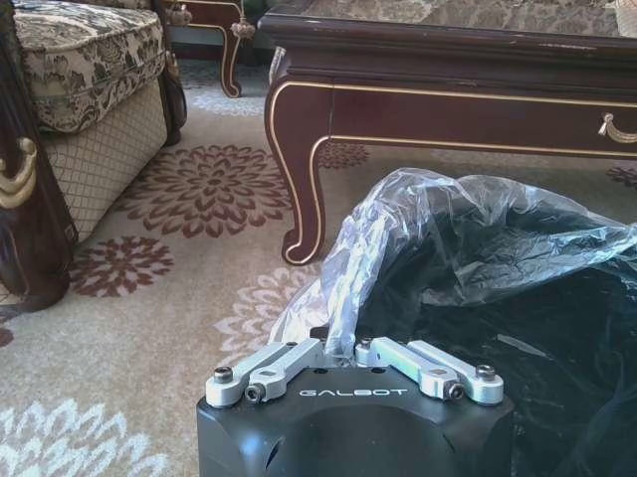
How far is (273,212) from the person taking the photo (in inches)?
43.25

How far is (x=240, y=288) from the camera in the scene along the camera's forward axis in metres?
0.841

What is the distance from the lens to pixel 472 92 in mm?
682

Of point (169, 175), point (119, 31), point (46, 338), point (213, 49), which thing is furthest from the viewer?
point (213, 49)

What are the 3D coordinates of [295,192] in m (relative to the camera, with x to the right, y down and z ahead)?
(-0.050, -0.106, 0.807)

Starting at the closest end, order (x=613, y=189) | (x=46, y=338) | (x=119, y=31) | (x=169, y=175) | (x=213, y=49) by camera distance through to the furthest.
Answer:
1. (x=46, y=338)
2. (x=119, y=31)
3. (x=169, y=175)
4. (x=613, y=189)
5. (x=213, y=49)

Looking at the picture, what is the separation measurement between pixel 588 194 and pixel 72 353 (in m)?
1.518

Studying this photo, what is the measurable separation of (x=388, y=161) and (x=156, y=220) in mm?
819

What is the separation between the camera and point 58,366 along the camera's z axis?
26.06 inches

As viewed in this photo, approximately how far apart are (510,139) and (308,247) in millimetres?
464

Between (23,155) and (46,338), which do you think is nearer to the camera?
(23,155)

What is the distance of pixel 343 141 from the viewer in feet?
2.434

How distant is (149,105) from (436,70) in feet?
2.879

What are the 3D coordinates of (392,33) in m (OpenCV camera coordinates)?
(0.112, -0.324, 0.599)

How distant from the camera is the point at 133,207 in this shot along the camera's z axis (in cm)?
107.5

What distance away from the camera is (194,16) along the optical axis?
170.6cm

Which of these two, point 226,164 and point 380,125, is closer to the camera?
point 380,125

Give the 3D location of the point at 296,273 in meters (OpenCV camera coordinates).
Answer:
(-0.053, 0.068, 0.891)

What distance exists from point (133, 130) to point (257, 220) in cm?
42.3

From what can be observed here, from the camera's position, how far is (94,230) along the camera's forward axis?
978 mm

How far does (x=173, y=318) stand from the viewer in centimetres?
76.4

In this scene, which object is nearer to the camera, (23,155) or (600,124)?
(23,155)

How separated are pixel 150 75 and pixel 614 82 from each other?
1.026 metres
